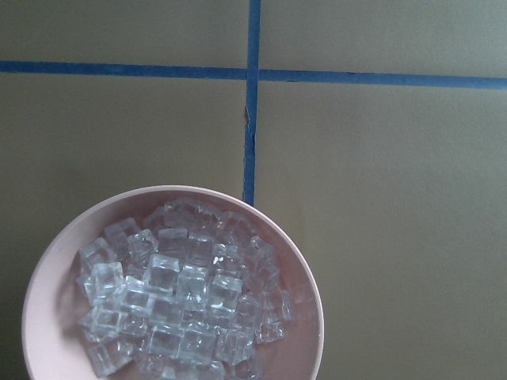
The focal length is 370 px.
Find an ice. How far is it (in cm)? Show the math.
Position in the image: (161, 275)
Opposite edges: (157, 288), (166, 257)
Size in the image = sqrt((166 - 157)^2 + (288 - 257)^2) = 32 px
True size ≈ 2.4 cm
Depth = focal length * true size / size in the image = 370 * 2.4 / 32 = 27.8 cm
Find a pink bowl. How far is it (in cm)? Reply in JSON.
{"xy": [55, 355], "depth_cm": 26.8}
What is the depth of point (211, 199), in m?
0.276
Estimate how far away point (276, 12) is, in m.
0.331
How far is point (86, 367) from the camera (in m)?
0.288
